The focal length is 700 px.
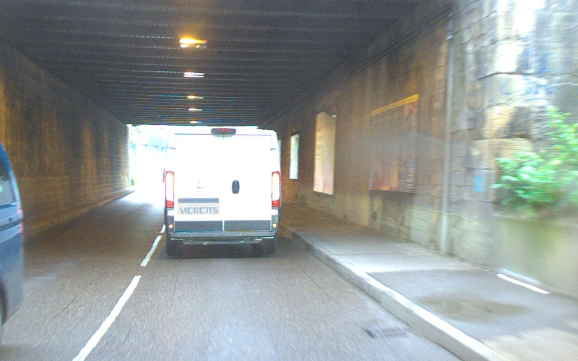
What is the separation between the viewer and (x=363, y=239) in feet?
48.2

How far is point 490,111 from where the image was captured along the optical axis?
1001 centimetres

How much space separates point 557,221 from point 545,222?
143 mm

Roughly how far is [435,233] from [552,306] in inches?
191

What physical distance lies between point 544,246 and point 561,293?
0.63m

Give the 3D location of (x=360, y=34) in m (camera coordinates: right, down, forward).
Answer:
(1.69, -3.30, 16.50)

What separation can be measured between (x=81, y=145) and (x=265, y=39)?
13437 mm

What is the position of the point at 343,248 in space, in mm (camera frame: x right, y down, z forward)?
(1018, 1201, 13004)

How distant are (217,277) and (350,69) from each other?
1048cm

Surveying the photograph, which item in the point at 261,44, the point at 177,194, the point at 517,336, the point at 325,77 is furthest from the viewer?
the point at 325,77

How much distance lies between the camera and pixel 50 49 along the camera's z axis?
65.4 ft

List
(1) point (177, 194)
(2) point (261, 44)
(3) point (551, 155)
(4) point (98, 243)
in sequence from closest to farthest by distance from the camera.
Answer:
(3) point (551, 155)
(1) point (177, 194)
(4) point (98, 243)
(2) point (261, 44)

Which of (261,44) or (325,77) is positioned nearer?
(261,44)

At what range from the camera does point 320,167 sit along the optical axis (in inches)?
936

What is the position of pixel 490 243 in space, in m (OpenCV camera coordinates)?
(2.87, 0.85, 9.84)

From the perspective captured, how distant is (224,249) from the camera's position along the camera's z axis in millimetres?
12148

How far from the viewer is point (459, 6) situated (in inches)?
446

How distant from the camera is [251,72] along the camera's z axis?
2363 centimetres

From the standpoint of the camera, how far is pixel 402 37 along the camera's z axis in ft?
47.1

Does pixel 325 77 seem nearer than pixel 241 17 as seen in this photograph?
No

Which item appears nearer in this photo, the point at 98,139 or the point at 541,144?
the point at 541,144

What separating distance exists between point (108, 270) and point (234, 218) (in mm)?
2170

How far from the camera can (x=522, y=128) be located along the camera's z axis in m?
9.66
